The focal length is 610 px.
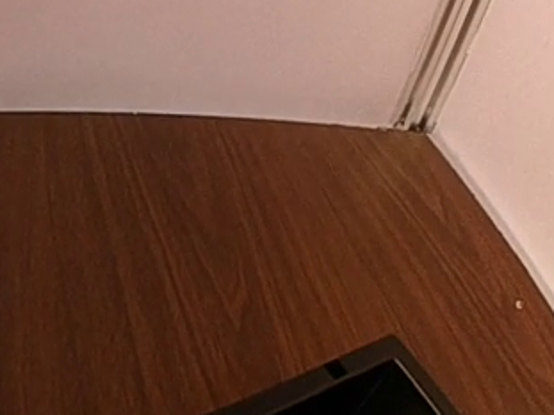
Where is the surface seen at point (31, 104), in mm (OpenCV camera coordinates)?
(-198, -88, 463)

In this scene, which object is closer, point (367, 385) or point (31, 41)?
point (367, 385)

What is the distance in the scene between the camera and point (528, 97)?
1.575 feet

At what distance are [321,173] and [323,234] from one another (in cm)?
6.8

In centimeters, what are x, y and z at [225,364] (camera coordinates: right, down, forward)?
(-2.5, 7.6, 28.8)

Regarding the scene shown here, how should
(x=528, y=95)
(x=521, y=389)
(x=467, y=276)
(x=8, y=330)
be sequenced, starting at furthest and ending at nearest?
1. (x=528, y=95)
2. (x=467, y=276)
3. (x=521, y=389)
4. (x=8, y=330)

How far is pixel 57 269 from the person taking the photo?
0.990ft

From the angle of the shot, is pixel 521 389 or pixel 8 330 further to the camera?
pixel 521 389

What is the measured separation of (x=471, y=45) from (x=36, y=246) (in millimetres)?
429

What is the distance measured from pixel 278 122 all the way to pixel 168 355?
25.3 centimetres

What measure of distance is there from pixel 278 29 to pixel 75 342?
330 millimetres

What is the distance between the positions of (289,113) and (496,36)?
20.5 centimetres

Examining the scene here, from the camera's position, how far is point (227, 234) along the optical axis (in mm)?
363

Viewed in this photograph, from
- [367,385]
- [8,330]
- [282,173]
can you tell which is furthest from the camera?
[282,173]

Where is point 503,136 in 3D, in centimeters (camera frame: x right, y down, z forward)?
(20.0, -6.5, 50.9)

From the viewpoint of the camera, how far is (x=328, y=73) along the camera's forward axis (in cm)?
54.7

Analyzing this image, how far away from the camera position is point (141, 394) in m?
0.260

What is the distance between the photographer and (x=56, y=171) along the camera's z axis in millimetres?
363

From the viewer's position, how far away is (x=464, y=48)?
0.543 meters

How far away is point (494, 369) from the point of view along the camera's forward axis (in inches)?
13.42

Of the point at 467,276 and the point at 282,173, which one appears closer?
the point at 467,276

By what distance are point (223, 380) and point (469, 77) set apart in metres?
0.395

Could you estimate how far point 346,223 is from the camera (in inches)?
16.02
